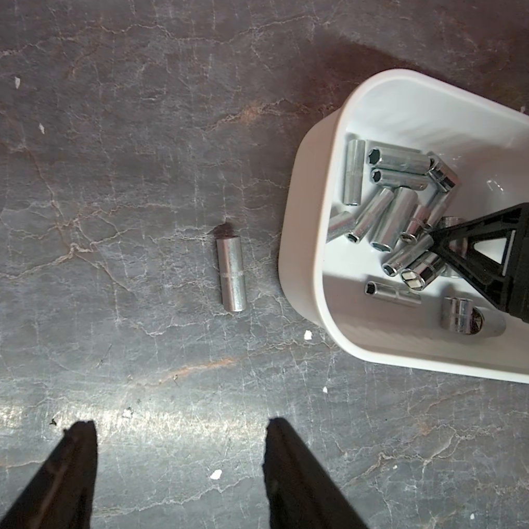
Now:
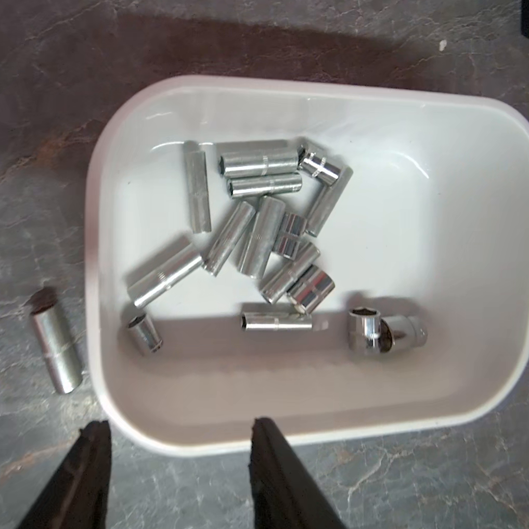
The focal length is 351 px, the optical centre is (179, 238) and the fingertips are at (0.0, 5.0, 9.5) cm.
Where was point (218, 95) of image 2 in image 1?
[416, 90]
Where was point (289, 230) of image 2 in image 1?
[419, 217]
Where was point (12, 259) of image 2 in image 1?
[206, 193]
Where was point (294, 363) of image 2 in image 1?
[400, 330]
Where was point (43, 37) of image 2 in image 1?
[262, 30]
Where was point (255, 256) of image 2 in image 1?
[389, 233]
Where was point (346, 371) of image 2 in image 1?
[439, 343]
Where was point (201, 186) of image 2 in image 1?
[359, 167]
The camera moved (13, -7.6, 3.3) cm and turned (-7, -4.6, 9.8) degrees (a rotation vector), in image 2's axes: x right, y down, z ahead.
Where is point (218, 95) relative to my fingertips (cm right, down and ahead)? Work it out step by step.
Same point in image 1: (416, 90)
Lens distortion: small
Corrected for the turn = (416, 90) rotated by (7, 4.6, -9.8) degrees = (442, -22)
Parallax in x = 442 - 218 = 224 px
Pixels from centre = 442 - 179 = 263 px
Depth = (focal length * move right - pixels from centre * move ahead) / parallax = (351 * 13 - 263 * 3.3) / 224 = (4563 - 867.9) / 224 = 3695.1 / 224 = 16.5 cm
Right of the camera ~ 1.8 cm
Down from the camera ~ -6.3 cm
Offset = (right, down, depth) - fingertips = (1.8, -6.3, 16.5) - (0.0, 5.0, 9.5) = (1.8, -11.3, 7.0) cm
Would closing now pinch that exact spot? no
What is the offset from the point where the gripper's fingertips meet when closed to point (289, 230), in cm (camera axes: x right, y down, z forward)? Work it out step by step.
Same point in image 1: (419, 217)
Lens distortion: small
Corrected for the turn = (419, 217) rotated by (7, 4.6, -9.8) degrees = (457, 124)
Parallax in x = 457 - 289 = 168 px
Pixels from centre = 457 - 179 = 278 px
Depth = (focal length * move right - pixels from centre * move ahead) / parallax = (351 * 13 - 278 * 3.3) / 168 = (4563 - 917.4) / 168 = 3645.6 / 168 = 21.7 cm
Right of the camera = (x - centre x) * depth / focal length = (289 - 179) * 21.7 / 351 = 6.8 cm
Down from the camera = (y - centre y) * depth / focal length = (230 - 238) * 21.7 / 351 = -0.5 cm
Offset = (right, down, depth) - fingertips = (6.8, -0.5, 21.7) - (0.0, 5.0, 9.5) = (6.8, -5.5, 12.2) cm
Would closing now pinch that exact spot? no
